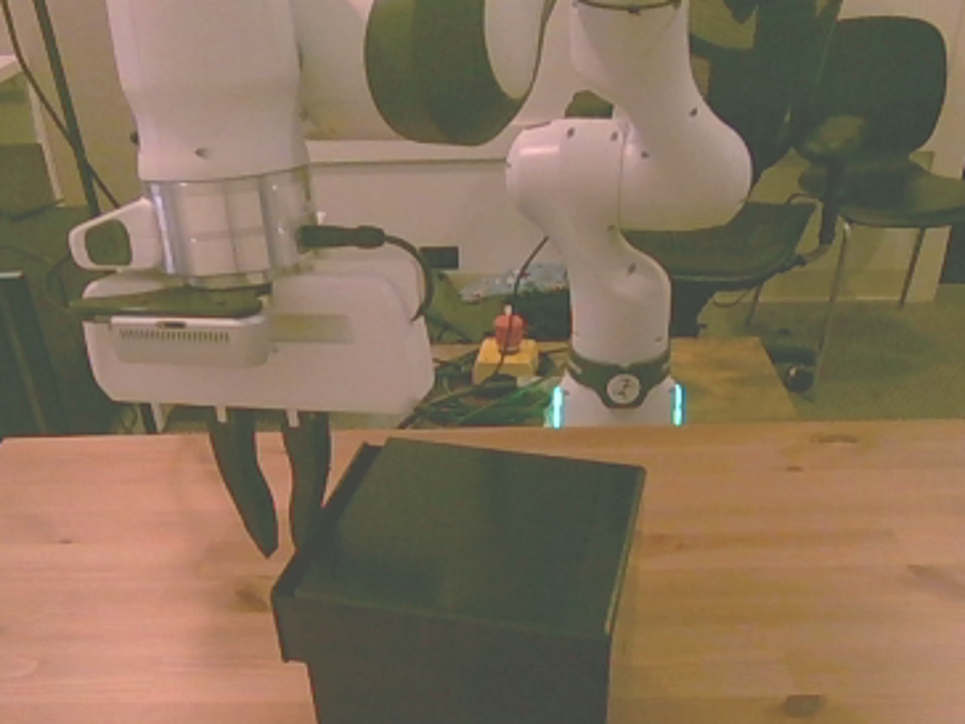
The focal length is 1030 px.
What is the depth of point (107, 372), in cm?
59.0
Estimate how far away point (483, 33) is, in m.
0.490
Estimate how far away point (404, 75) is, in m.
0.499
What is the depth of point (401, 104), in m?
0.513
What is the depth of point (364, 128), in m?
0.547
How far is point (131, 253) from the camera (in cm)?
53.2
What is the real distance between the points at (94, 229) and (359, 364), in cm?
15.5
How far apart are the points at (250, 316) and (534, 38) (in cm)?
20.3
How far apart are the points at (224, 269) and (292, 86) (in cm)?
9.5
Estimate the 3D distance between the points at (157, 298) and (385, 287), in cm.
13.3
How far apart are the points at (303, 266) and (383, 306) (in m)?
0.048
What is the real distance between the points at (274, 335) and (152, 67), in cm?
13.8
